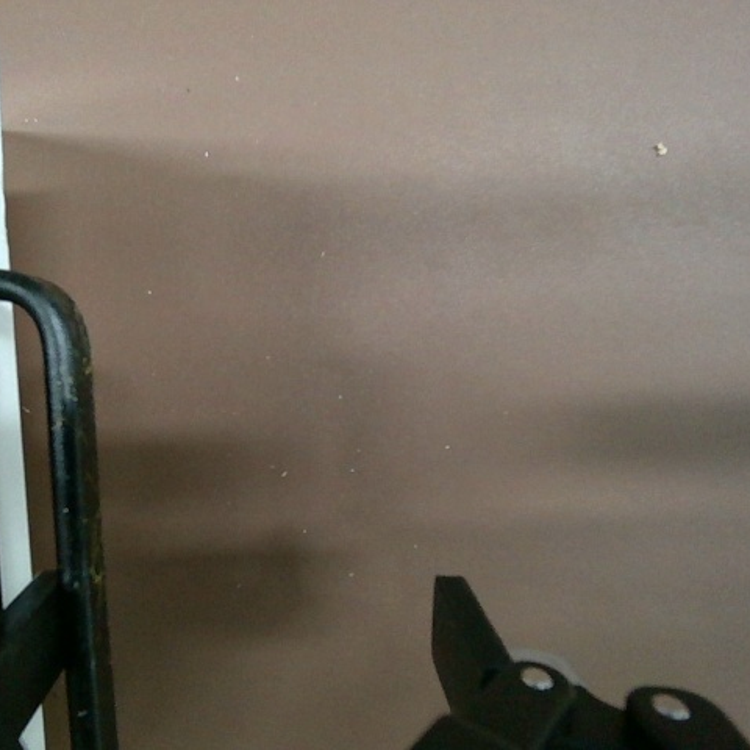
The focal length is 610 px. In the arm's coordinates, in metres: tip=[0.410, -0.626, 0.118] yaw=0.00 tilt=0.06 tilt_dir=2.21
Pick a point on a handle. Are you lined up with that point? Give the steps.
Handle: at (66, 452)
Going straight down, the gripper lands at: (282, 499)
Offset right in the image ≈ -0.038 m
Offset up in the image ≈ 0.048 m
Image right, in the arm's axes = (cos(yaw), sin(yaw)) = (cos(0.00), sin(0.00)) = (1.000, 0.000)
Image up, in the arm's axes = (-sin(yaw), cos(yaw)) = (0.000, 1.000)
Move = offset right * image right + offset up * image up = -0.038 * (1.000, 0.000) + 0.048 * (0.000, 1.000) = (-0.038, 0.048) m
Target = tip + move = (0.410, -0.626) + (-0.038, 0.048) = (0.372, -0.578) m
Length of the move = sqrt((-0.038)^2 + 0.048^2) = 0.061 m
Lined up (within 0.02 m)? 0.061 >= 0.02, so no
